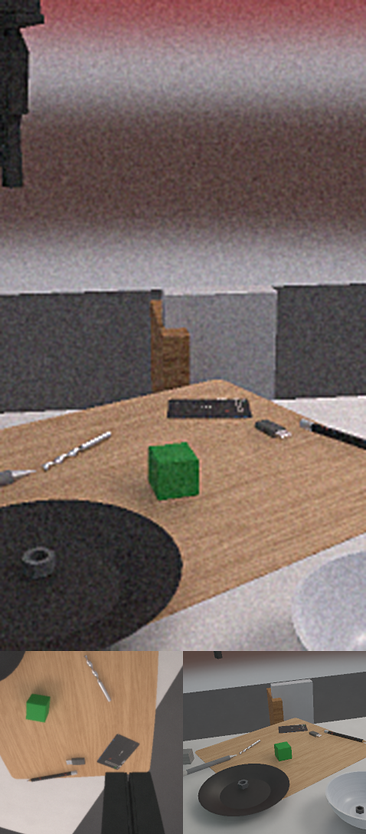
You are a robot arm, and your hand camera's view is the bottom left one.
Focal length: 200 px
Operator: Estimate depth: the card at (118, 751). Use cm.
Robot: 40.3
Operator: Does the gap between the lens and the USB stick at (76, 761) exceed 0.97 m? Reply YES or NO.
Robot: NO
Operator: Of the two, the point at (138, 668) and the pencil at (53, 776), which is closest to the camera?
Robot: point at (138, 668)
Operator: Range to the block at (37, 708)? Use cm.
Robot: 30.7
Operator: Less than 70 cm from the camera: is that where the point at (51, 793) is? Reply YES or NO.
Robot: YES
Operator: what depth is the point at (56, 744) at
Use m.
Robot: 0.396
